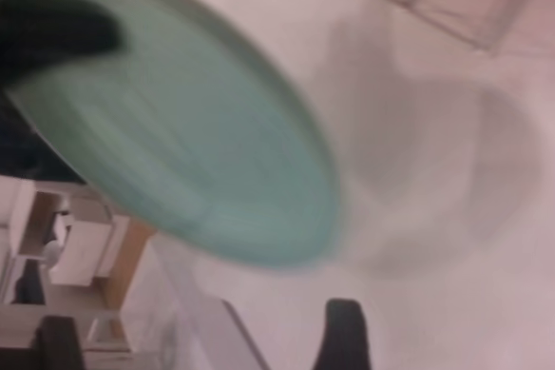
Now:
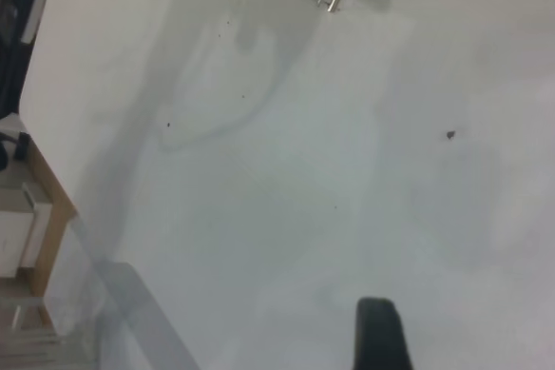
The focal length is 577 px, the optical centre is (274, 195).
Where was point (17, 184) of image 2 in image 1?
[97, 196]
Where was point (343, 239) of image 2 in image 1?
[487, 306]
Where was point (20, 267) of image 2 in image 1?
[95, 276]
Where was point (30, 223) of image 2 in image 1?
[108, 235]
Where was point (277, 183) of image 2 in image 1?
[403, 234]
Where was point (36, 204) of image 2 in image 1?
[115, 216]
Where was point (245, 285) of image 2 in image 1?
hidden
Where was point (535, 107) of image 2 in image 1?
out of view
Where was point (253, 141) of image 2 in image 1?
[375, 185]
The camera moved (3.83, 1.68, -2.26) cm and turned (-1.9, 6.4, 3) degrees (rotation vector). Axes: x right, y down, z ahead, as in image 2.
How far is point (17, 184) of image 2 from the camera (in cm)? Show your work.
Same point in image 1: (97, 196)
Lens distortion: small
Without the rotation = (97, 196) rotated by (1.9, -6.4, -3) degrees = (23, 188)
Shift in x = 23 - 17 = 6 px, too small to triangulate
Depth by eye ≈ 299.4 cm
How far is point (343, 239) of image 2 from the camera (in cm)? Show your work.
Same point in image 1: (487, 306)
Lens distortion: small
Without the rotation = (487, 306) rotated by (1.9, -6.4, -3) degrees = (420, 274)
Shift in x = 420 - 343 = 77 px
Pixels from centre = 420 - 274 = 146 px
Depth = (focal length × move right - pixels from centre × move ahead) / shift = (577 × 3.83 - 146 × (-2.26)) / 77 = (2209.91 - (-329.96)) / 77 = 2539.87 / 77 = 33.0 cm
